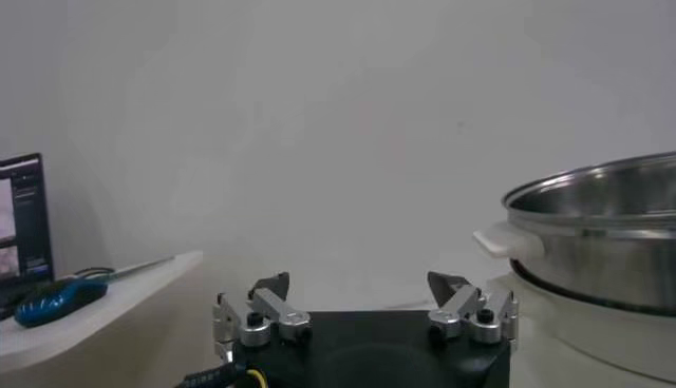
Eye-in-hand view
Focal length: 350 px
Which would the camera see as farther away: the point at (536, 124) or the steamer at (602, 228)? point at (536, 124)
